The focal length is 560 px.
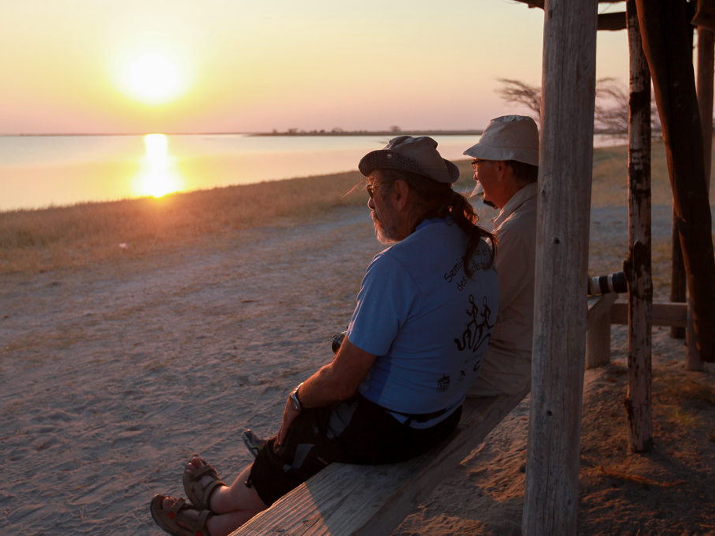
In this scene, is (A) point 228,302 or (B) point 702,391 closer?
(B) point 702,391

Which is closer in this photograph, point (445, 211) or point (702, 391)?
point (445, 211)

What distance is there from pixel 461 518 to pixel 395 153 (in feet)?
6.26

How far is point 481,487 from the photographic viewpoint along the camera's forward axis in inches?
124

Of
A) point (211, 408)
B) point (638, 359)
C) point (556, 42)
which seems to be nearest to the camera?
point (556, 42)

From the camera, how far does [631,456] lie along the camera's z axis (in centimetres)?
323

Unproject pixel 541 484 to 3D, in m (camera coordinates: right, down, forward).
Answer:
(0.66, 0.78, 2.06)

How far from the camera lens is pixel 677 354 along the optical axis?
4678mm

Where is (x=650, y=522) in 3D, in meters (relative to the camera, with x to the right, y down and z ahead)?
(1.35, 1.17, 2.65)

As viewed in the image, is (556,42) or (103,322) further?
(103,322)

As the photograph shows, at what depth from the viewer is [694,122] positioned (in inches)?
117

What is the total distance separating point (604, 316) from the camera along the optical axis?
441cm

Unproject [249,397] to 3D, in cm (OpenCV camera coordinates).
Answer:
(-84, 100, 436)

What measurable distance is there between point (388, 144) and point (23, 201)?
3401 centimetres

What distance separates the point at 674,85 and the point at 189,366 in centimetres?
415

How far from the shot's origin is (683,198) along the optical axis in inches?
123

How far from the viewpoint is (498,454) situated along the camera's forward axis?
3.51 metres

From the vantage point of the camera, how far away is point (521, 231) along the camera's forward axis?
2.58 m

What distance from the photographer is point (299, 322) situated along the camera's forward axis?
20.0 ft

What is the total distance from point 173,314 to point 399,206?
5.09 metres

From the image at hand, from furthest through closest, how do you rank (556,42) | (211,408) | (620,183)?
(620,183), (211,408), (556,42)

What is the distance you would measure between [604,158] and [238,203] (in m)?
25.4

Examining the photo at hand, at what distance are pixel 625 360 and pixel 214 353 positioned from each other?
141 inches
